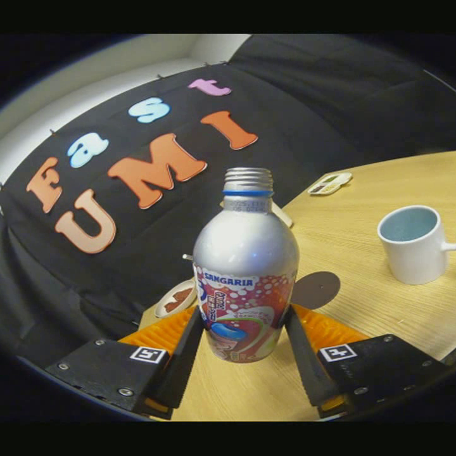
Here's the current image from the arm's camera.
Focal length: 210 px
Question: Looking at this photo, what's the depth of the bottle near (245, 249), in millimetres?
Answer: ~95 mm

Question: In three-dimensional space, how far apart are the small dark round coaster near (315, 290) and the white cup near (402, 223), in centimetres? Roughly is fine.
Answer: ~15 cm

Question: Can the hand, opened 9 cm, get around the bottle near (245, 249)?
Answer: yes

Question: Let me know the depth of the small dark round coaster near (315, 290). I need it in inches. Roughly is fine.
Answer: ~10 in

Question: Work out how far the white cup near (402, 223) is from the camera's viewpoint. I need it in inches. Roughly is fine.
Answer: ~7 in

